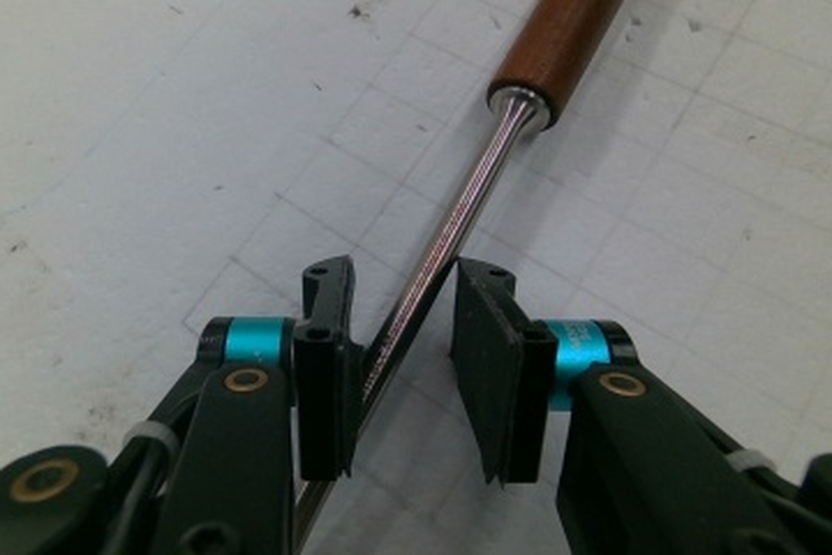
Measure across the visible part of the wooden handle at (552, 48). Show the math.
Actual size ≈ 1.6 cm
Opposite edges: (523, 32), (586, 66)
Size in the image = √((586 − 523)² + (66 − 32)²) = 72 px
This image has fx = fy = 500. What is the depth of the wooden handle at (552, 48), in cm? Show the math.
Depth = focal length × actual size ÷ size in the image = 500 × 1.6 ÷ 72 = 11.1 cm
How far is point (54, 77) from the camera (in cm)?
15.2
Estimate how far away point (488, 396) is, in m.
0.078
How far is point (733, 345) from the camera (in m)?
0.103
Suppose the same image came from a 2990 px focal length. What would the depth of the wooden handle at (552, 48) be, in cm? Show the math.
Depth = focal length × actual size ÷ size in the image = 2990 × 1.6 ÷ 72 = 66.4 cm
